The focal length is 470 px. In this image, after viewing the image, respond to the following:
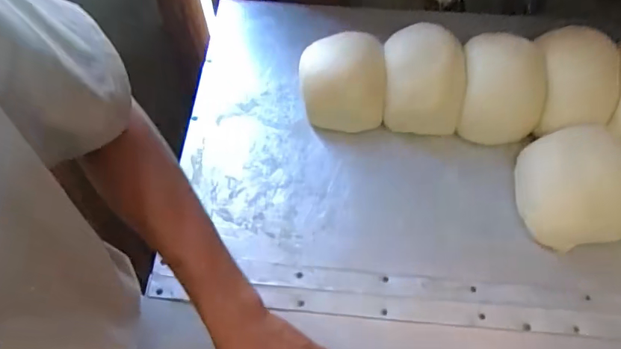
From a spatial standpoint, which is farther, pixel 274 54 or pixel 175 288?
pixel 274 54

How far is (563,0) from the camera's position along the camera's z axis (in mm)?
692

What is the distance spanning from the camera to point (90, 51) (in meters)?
0.324

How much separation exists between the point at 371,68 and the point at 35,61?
41.1cm

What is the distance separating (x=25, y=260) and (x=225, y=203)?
0.311m

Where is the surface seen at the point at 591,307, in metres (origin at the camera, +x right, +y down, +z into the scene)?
(0.290, 0.138, 0.483)

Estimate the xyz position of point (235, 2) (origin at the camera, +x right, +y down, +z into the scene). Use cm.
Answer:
(-11.7, -26.5, 73.1)

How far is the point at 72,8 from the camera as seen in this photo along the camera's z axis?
1.111 ft

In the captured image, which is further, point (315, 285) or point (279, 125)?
point (279, 125)

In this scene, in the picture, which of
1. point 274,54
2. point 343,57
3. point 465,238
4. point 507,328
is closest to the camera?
point 507,328

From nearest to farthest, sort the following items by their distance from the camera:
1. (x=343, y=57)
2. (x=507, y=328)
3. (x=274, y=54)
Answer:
(x=507, y=328) → (x=343, y=57) → (x=274, y=54)

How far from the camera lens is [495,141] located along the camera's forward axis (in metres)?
0.576

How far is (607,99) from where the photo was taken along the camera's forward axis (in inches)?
21.51

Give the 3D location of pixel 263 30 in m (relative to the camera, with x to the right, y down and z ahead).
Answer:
(-0.068, -0.207, 0.678)

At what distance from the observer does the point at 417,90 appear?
56.7 cm

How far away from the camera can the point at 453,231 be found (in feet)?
1.751

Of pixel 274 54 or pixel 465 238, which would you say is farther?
pixel 274 54

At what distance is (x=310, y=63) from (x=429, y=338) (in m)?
0.361

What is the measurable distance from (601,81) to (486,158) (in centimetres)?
15.0

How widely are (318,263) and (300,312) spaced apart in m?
0.058

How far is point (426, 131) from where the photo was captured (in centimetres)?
58.8

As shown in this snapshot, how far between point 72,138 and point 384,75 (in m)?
0.390

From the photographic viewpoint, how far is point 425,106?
572mm
